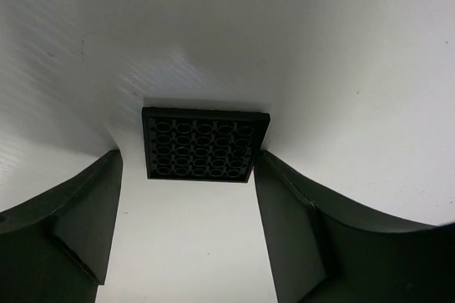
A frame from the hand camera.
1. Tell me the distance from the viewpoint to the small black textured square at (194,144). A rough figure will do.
0.14 meters
